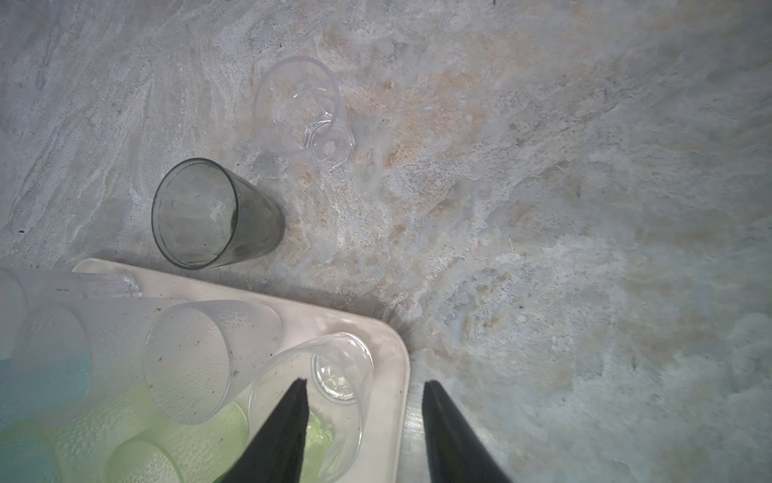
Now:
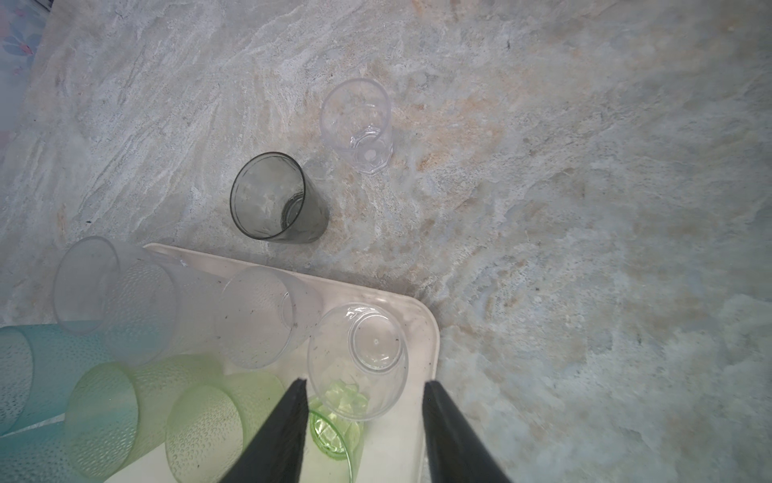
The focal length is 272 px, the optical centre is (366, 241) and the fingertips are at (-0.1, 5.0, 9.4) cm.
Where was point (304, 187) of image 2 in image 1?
[236, 201]
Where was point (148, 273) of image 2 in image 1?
[55, 317]
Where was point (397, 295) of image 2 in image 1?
[363, 317]
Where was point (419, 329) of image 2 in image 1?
[389, 354]
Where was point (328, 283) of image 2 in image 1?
[286, 304]
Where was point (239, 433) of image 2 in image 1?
out of view
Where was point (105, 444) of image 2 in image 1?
out of view
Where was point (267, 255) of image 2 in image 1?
[219, 269]
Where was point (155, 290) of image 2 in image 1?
[63, 338]
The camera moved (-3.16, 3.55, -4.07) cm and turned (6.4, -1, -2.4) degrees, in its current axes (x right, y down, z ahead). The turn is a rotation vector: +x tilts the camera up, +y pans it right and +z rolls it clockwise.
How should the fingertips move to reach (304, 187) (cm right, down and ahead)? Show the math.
In image 1: (236, 201)
Lens distortion: small
With the camera's turn undone = (236, 201) rotated by (-6.4, 1, 2.4) degrees = (244, 227)
Disparity in x = 244 − 304 = -60 px
Pixels from centre = 244 − 366 = -122 px
Depth = (focal length × move right − pixels from centre × move ahead) ÷ disparity = (272 × (-3.16) − (-122) × (-4.07)) ÷ (-60) = (-859.52 − 496.54) ÷ (-60) = -1356.06 ÷ (-60) = 22.6 cm
Right of the camera ≈ -5.2 cm
Down from the camera ≈ -4.2 cm
From the fingertips = (right, down, depth) − fingertips = (-5.2, -4.2, 22.6) − (-0.1, 5.0, 9.4) = (-5.1, -9.2, 13.2) cm
Would the fingertips close on that exact spot? no
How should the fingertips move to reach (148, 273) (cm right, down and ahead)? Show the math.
In image 1: (55, 317)
Lens distortion: small
With the camera's turn undone = (55, 317) rotated by (-6.4, 1, 2.4) degrees = (52, 336)
Disparity in x = 52 − 148 = -96 px
Pixels from centre = 52 − 366 = -314 px
Depth = (focal length × move right − pixels from centre × move ahead) ÷ disparity = (272 × (-3.16) − (-314) × (-4.07)) ÷ (-96) = (-859.52 − 1277.98) ÷ (-96) = -2137.5 ÷ (-96) = 22.3 cm
Right of the camera ≈ -17.8 cm
Down from the camera ≈ 2.4 cm
From the fingertips = (right, down, depth) − fingertips = (-17.8, 2.4, 22.3) − (-0.1, 5.0, 9.4) = (-17.7, -2.6, 12.9) cm
Would the fingertips close on that exact spot? no
